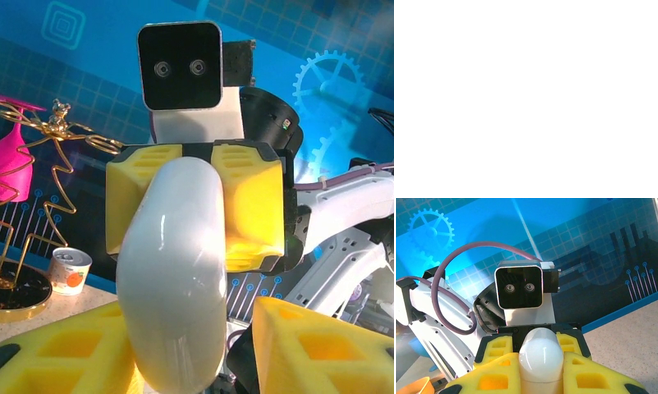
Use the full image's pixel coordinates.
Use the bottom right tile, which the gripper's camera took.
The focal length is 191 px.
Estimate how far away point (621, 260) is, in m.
0.75
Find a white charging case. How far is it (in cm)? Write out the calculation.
Pixel: (539, 356)
Edges: (519, 367), (562, 367)
Apparent size = 562 - 519 = 43 px
Real size: about 1.7 cm
Depth = focal length * real size / apparent size = 191 * 1.7 / 43 = 7.6 cm
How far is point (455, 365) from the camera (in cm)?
40.5
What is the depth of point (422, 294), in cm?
35.0
